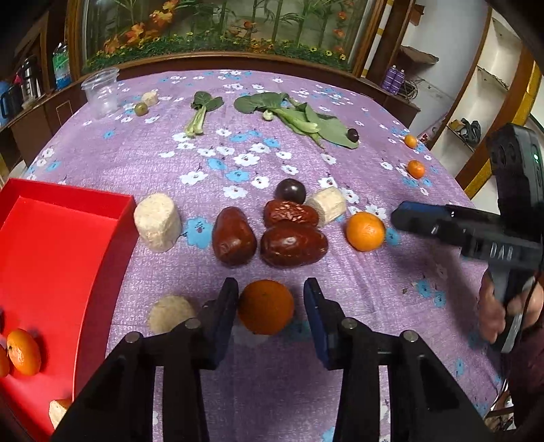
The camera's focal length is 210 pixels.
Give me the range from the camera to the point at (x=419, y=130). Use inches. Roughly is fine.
Roughly 49 in.
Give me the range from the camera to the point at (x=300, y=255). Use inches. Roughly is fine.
Roughly 6 in.
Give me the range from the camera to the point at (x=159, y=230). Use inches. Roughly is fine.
Roughly 5 in.
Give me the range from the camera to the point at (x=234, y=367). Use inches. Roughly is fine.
Roughly 4 in.
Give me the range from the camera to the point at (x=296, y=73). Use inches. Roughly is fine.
Roughly 40 in.
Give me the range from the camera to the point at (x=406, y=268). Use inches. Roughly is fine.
Roughly 7 in.
